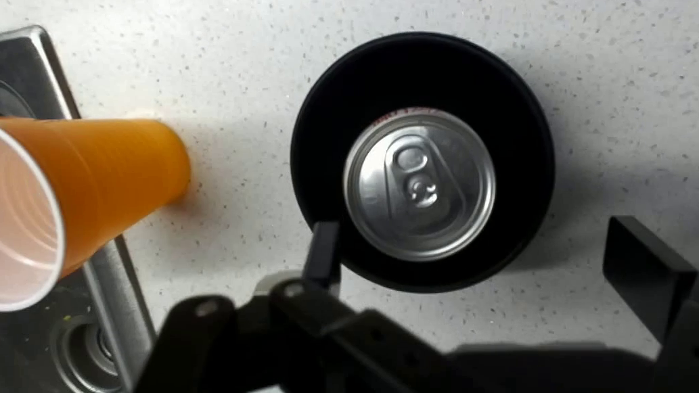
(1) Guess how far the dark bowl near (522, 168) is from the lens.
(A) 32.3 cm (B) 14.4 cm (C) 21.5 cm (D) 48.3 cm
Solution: (C)
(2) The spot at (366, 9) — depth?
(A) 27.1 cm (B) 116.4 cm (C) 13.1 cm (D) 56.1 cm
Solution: (A)
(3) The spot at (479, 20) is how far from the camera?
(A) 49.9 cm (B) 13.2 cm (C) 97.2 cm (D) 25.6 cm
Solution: (D)
